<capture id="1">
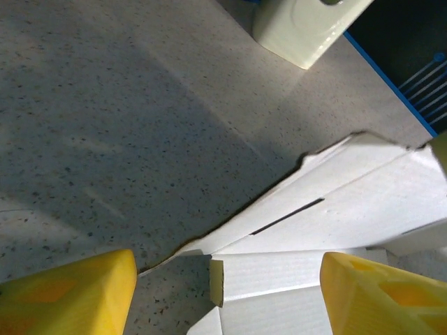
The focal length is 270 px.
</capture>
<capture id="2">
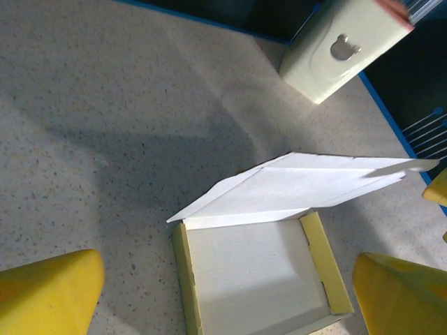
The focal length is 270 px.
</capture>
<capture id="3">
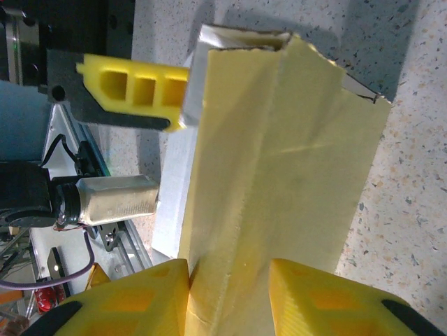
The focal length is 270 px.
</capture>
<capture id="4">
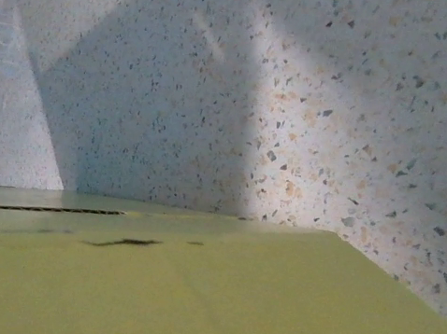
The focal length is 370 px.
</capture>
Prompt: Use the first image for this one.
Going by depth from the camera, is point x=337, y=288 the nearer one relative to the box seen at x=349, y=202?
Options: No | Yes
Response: Yes

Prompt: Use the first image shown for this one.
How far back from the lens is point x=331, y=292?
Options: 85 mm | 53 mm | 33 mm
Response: 85 mm

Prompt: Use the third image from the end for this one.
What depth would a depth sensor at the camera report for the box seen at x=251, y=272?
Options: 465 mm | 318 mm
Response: 318 mm

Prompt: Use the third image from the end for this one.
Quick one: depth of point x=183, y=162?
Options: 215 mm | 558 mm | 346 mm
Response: 346 mm

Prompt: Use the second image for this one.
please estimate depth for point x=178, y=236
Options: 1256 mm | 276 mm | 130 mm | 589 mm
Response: 276 mm

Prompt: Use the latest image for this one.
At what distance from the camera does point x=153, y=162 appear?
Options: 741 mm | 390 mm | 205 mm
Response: 205 mm

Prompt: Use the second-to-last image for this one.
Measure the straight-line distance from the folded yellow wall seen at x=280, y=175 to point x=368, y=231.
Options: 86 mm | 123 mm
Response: 123 mm

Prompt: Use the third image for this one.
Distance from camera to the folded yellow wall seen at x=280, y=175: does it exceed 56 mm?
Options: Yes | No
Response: Yes

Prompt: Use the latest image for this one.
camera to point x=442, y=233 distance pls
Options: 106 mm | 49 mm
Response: 106 mm

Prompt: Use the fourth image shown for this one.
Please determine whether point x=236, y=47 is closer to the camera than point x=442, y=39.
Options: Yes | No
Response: No

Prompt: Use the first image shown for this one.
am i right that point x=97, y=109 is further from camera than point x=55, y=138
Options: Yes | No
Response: Yes

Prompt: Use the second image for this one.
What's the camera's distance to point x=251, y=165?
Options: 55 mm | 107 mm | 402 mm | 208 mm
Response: 402 mm

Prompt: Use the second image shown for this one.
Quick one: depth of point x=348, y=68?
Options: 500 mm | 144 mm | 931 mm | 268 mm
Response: 500 mm

